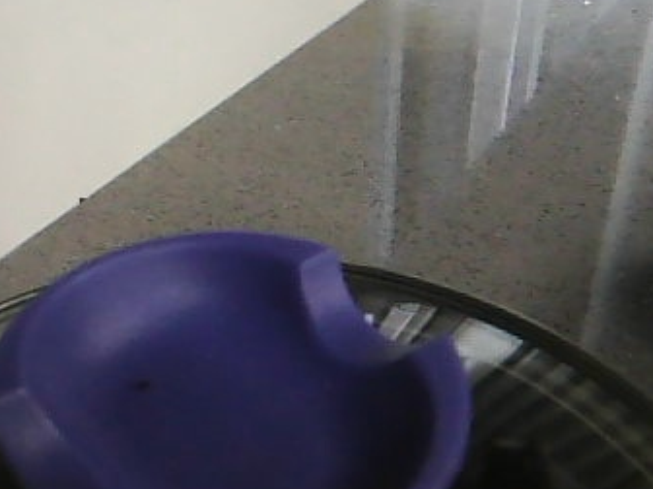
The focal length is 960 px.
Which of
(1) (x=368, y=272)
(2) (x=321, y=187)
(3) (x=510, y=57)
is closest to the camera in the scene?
(1) (x=368, y=272)

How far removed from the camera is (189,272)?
0.479 ft

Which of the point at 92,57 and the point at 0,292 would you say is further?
the point at 92,57

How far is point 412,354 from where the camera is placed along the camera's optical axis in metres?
0.128

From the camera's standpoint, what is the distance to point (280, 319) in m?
0.141

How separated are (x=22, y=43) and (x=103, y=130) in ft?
0.280

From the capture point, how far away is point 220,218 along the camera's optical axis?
0.496m

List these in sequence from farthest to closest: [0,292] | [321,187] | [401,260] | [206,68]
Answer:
[206,68]
[321,187]
[401,260]
[0,292]

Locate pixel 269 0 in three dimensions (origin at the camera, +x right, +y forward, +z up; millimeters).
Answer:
(-37, 618, 158)

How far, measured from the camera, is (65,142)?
0.478 meters

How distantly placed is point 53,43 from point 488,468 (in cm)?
38.7

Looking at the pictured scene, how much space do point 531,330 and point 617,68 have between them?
479 millimetres

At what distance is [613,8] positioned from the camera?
0.725m

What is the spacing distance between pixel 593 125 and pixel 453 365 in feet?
1.596

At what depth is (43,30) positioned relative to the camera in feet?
1.439

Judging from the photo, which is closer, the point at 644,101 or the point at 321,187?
the point at 321,187

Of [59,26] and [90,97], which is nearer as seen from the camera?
[59,26]

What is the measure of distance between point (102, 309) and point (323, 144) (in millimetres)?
427

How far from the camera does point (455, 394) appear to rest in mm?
123

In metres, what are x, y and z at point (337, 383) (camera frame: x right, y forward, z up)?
(0.001, 0.133, -0.019)

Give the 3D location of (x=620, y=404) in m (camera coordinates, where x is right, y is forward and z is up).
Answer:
(0.057, 0.198, -0.031)

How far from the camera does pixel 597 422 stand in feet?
0.658

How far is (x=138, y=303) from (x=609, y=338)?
32.6 cm
